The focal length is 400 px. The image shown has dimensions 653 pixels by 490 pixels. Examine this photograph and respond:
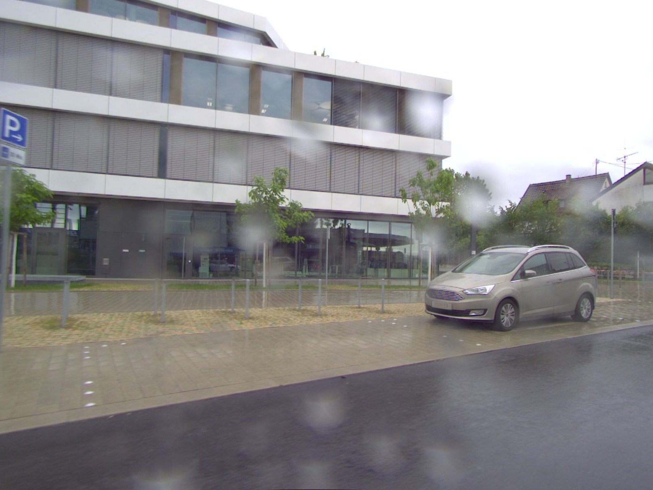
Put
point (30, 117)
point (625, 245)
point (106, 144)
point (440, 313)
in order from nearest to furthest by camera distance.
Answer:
point (30, 117)
point (440, 313)
point (106, 144)
point (625, 245)

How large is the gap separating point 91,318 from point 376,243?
58942mm

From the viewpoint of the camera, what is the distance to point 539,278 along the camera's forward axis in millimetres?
8513

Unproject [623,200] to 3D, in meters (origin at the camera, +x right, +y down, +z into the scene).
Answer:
(27.73, -4.00, 38.41)

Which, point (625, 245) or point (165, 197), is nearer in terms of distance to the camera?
point (165, 197)

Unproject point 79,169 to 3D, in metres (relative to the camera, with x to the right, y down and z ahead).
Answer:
(-13.31, -3.92, 21.28)

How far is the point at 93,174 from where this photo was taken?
70.5 ft

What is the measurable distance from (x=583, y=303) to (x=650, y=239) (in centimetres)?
2956

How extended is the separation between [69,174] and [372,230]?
146 feet

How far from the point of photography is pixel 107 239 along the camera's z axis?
22817 mm

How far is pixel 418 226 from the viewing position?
774 inches

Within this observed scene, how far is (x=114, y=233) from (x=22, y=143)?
19.1 metres

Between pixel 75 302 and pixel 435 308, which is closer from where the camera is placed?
pixel 435 308

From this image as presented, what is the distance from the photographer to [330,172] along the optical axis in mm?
26327

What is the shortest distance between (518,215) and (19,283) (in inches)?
1701

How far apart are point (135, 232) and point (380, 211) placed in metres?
15.5

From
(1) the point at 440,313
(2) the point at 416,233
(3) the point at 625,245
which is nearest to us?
(1) the point at 440,313

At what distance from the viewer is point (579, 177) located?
5189 cm

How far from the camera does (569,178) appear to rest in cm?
5290

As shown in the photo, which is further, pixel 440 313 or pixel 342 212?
pixel 342 212

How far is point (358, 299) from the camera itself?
38.3 ft

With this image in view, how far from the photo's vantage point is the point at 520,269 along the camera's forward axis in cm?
825

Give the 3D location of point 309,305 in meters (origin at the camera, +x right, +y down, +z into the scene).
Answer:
(-0.46, 1.49, 10.23)
